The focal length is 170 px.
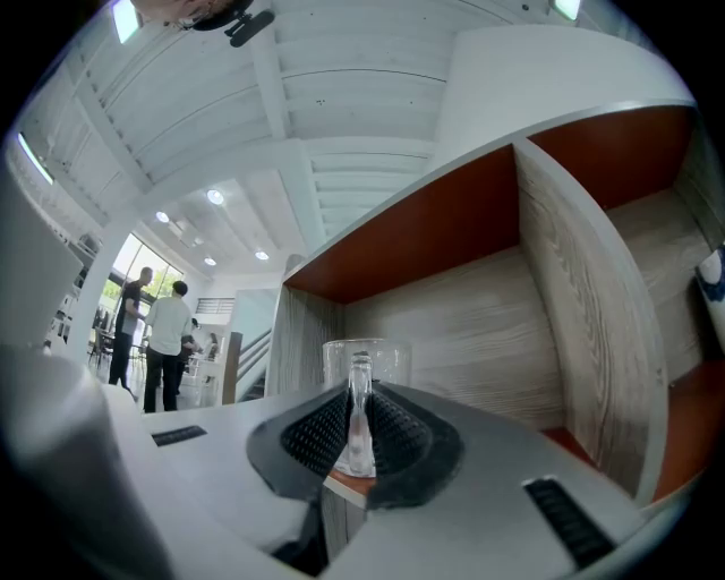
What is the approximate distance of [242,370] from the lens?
244.3 cm

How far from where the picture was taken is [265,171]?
1.22 metres

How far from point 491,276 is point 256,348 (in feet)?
12.38

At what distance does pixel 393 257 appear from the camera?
0.635 feet

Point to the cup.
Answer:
[366,360]

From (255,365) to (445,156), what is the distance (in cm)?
407.4

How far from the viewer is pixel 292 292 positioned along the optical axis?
0.25 m

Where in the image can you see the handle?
(358,425)

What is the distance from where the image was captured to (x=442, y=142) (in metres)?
1.02

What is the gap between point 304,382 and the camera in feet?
0.72

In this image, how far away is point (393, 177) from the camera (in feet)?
5.27

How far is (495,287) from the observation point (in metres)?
0.17

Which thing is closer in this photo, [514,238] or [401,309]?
[514,238]

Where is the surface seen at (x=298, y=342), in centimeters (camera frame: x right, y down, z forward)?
(-9.4, 7.4, 23.5)

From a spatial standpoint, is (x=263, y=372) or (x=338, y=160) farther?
(x=263, y=372)

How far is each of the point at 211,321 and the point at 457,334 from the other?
6.72 m

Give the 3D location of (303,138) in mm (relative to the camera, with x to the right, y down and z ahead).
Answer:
(-480, -1227, 1050)

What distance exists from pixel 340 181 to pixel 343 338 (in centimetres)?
186.7

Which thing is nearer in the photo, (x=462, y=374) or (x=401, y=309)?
(x=462, y=374)
